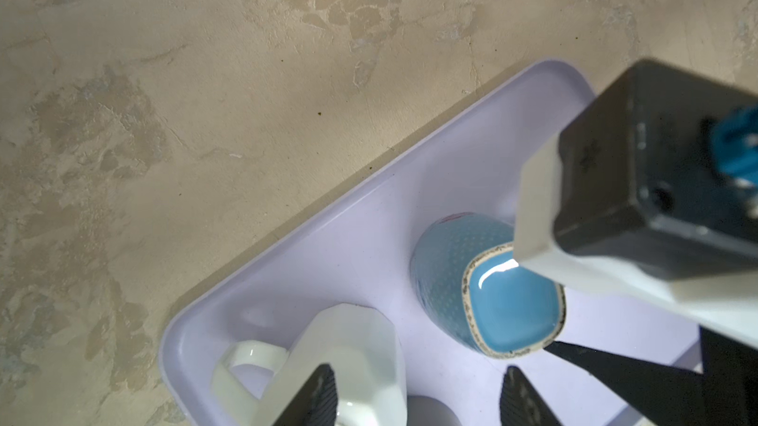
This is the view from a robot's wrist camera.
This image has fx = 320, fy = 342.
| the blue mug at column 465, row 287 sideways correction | 2.0 centimetres right |
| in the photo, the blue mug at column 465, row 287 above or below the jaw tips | above |
